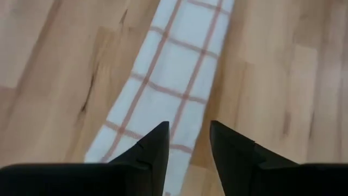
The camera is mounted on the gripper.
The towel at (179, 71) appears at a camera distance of 253 millimeters.
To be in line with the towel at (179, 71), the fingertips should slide 5 millimeters to the left.
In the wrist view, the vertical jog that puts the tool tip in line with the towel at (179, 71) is 8 millimeters up.
